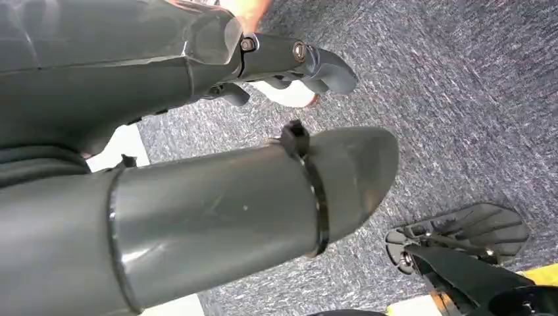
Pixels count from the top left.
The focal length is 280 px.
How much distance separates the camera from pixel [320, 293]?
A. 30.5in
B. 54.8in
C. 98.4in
A. 30.5in
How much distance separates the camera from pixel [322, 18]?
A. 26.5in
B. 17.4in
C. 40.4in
A. 26.5in
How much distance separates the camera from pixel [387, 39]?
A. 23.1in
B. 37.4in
A. 23.1in
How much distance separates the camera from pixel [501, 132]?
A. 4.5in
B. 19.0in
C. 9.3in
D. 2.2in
B. 19.0in
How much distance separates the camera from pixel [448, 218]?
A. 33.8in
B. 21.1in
B. 21.1in
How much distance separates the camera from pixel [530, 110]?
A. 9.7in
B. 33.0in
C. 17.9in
C. 17.9in
